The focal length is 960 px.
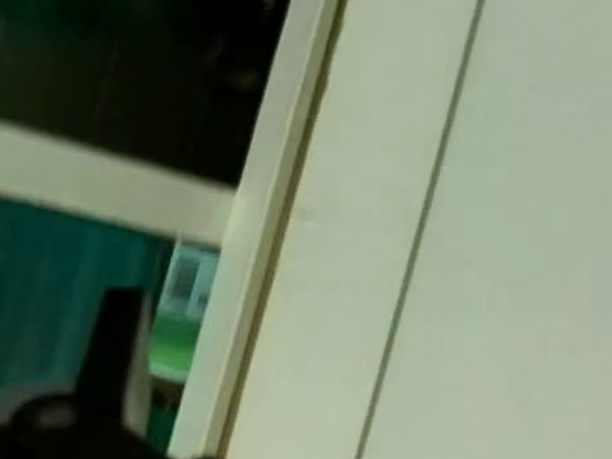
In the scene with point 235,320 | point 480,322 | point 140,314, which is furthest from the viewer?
point 235,320

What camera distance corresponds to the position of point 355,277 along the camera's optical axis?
309 millimetres

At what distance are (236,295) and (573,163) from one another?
12.6cm

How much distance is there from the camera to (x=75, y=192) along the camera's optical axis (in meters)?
0.311

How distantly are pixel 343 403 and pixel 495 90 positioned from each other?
0.109 meters

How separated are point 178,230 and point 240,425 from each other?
72mm

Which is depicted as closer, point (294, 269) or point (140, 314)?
point (140, 314)

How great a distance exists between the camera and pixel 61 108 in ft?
1.983

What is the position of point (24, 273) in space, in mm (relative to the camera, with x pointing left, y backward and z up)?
(101, -337, -16)

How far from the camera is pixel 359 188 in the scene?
311 mm

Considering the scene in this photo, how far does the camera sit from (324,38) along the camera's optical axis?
33.5 cm

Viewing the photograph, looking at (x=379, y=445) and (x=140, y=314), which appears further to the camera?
(x=379, y=445)

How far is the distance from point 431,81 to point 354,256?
2.41 inches

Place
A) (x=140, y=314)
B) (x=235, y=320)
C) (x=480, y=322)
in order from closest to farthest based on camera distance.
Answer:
(x=140, y=314) → (x=480, y=322) → (x=235, y=320)

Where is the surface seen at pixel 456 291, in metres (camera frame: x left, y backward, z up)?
(-0.044, -0.292, -0.019)

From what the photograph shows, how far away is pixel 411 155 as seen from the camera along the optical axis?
308mm

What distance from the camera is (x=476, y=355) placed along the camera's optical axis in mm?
284

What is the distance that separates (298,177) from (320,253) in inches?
1.31

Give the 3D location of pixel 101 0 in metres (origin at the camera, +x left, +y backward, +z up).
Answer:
(0.116, -0.533, 0.130)

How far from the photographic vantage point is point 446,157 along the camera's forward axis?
0.302 m

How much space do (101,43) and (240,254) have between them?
32.6 cm

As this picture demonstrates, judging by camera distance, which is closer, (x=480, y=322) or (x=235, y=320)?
(x=480, y=322)

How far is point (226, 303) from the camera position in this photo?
0.344 m
